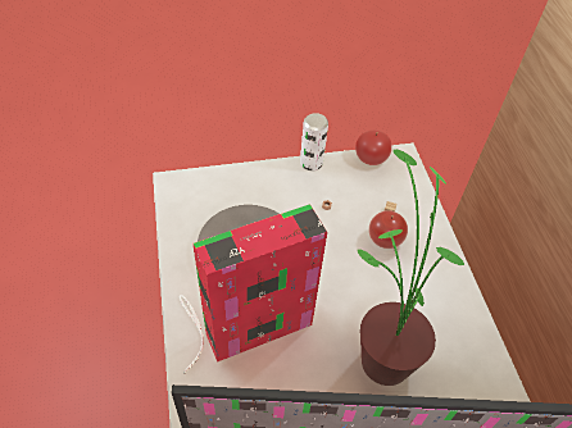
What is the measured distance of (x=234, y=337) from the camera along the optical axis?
0.998 metres

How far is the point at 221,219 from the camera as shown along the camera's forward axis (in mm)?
1228

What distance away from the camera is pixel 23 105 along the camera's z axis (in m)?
2.354

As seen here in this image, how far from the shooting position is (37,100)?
237.6 cm

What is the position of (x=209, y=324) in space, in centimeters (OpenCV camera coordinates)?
(-12.8, 18.6, 97.0)

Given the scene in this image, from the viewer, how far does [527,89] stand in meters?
1.278

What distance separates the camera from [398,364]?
3.087 ft

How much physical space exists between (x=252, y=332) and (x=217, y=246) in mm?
237

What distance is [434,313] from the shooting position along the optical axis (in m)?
1.128

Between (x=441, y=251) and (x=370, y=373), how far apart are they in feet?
1.166

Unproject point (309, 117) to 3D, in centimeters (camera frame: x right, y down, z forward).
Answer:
(5.0, -20.7, 125.7)

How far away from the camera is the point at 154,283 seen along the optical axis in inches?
73.26

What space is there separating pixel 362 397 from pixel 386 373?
449 mm
